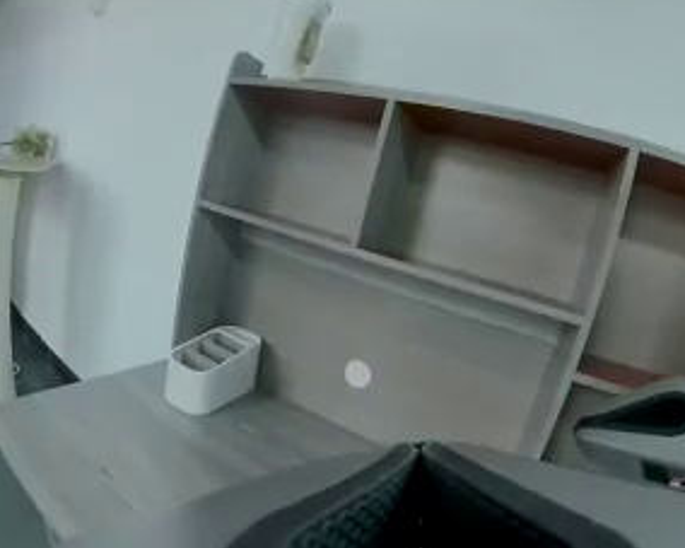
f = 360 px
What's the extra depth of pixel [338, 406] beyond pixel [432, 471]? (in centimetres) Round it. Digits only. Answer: 57
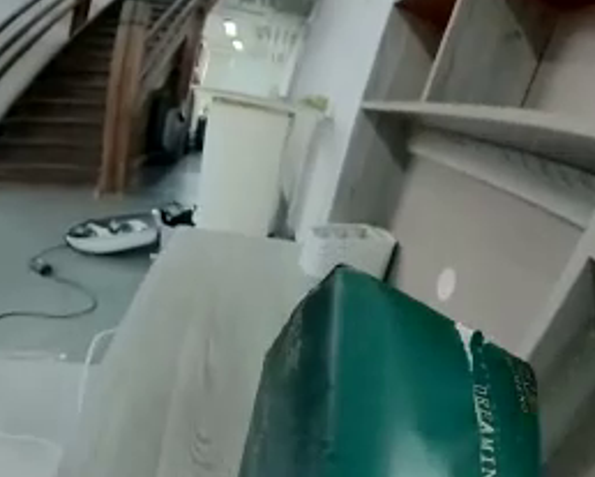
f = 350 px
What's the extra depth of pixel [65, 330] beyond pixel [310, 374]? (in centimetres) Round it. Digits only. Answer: 98
